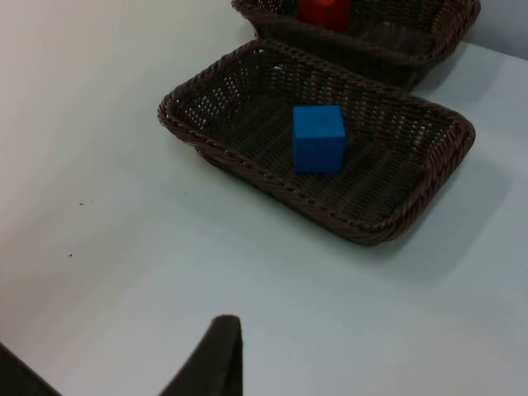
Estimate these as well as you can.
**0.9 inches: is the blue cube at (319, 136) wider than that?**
Yes

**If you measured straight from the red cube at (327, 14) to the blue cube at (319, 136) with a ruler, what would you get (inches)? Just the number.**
9.8

